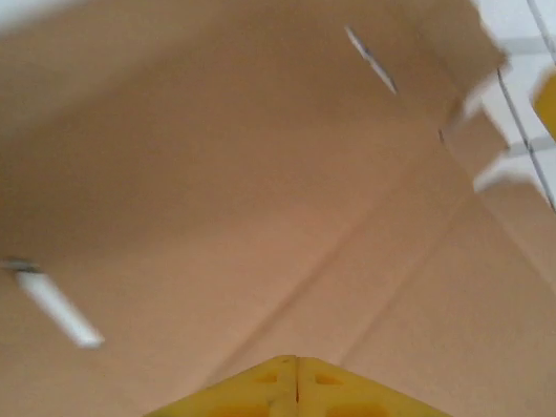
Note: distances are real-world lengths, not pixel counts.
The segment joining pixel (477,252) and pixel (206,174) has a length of 21.1cm.
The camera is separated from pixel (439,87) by 34.7cm.
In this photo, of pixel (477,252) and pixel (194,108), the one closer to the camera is pixel (194,108).
